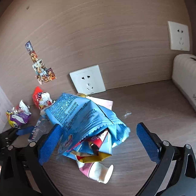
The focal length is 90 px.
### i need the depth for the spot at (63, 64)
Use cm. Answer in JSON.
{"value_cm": 23.9}

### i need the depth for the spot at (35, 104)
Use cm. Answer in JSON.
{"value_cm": 25.6}

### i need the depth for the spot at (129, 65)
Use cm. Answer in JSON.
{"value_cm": 22.4}

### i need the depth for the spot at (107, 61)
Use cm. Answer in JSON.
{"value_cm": 22.4}

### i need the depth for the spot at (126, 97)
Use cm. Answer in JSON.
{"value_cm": 23.0}

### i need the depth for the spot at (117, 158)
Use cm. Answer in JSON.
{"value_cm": 12.2}

